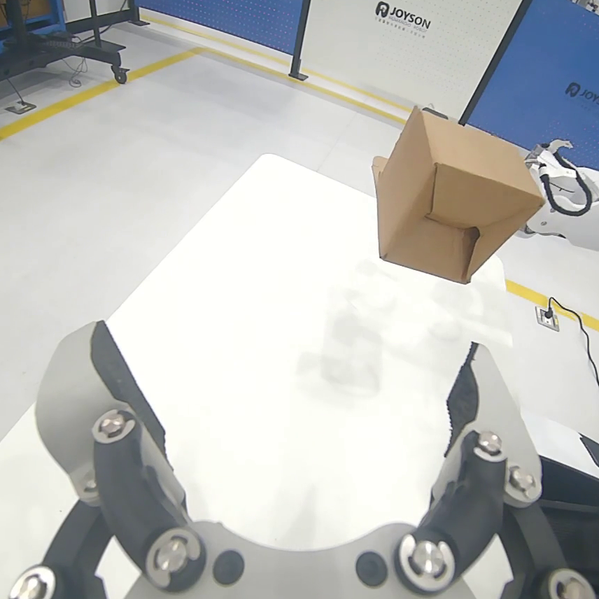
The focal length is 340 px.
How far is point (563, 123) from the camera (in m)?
2.403
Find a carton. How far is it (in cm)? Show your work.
Position in the image: (449, 202)
Edge pixels: (422, 272), (479, 130)
Size in the image = sqrt((479 - 422)^2 + (272 - 130)^2) = 153 px
Physical size ≈ 10.6 cm
Distance from the camera = focal length * physical size / size in the image = 340 * 10.6 / 153 = 23.6 cm
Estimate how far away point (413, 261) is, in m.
0.259
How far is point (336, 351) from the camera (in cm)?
48.4
